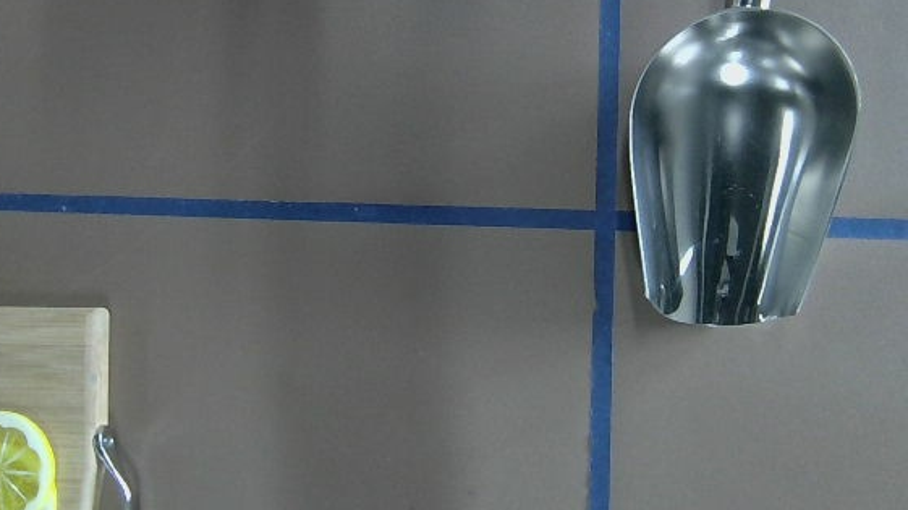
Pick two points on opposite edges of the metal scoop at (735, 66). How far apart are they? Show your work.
Actual span ≈ 8.5 cm
Endpoints: (663, 48), (857, 97)
Span in pixels = √((857 − 663)² + (97 − 48)²) = 200 px
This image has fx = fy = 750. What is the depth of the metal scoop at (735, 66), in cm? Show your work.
Depth = focal length × actual span ÷ span in pixels = 750 × 8.5 ÷ 200 = 31.9 cm
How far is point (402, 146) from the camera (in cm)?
39.1
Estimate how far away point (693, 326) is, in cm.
36.9
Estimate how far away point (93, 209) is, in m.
0.409
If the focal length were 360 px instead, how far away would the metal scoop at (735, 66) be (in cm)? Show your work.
Depth = focal length × actual span ÷ span in pixels = 360 × 8.5 ÷ 200 = 15.3 cm
